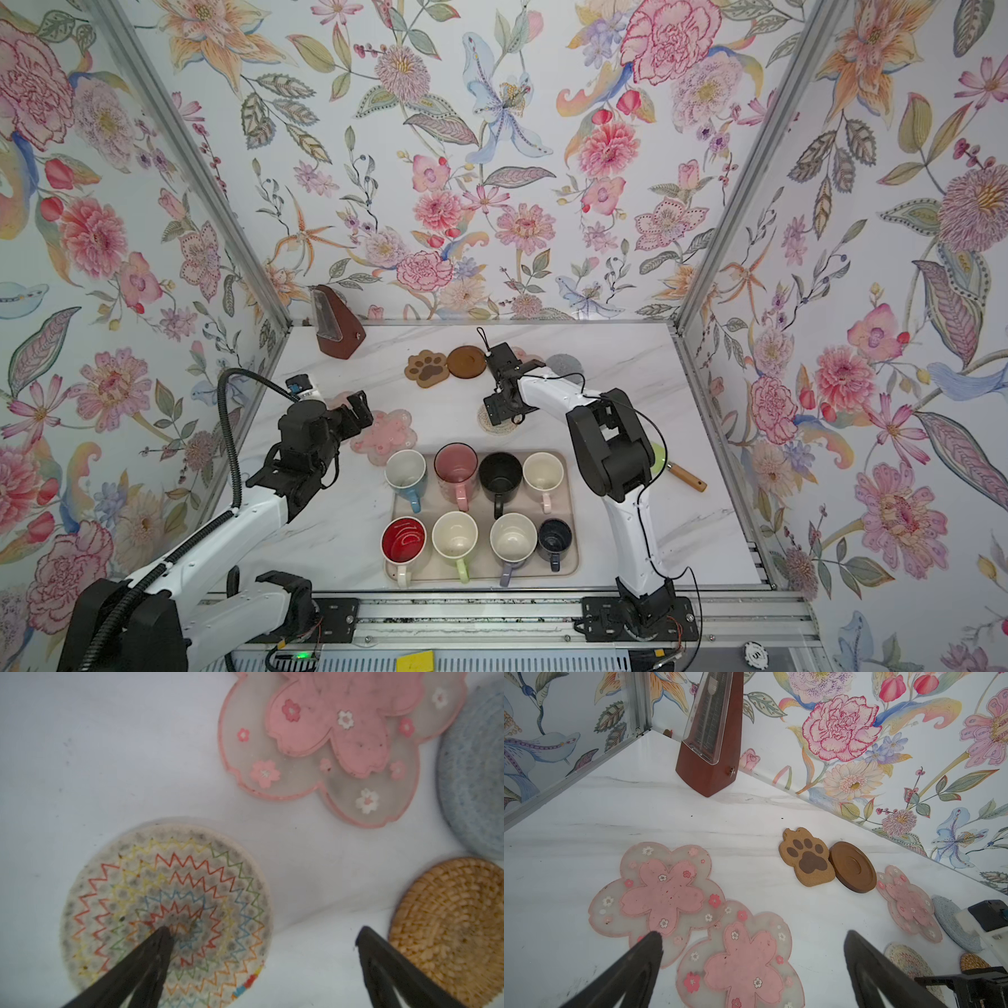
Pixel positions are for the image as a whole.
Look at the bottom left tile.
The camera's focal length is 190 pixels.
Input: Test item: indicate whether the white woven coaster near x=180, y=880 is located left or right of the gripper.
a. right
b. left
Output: b
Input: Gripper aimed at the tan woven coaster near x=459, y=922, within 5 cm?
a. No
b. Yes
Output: a
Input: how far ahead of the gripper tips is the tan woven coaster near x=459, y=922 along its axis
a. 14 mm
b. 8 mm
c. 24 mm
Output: c
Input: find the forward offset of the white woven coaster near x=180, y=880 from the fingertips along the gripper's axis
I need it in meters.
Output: 0.016 m
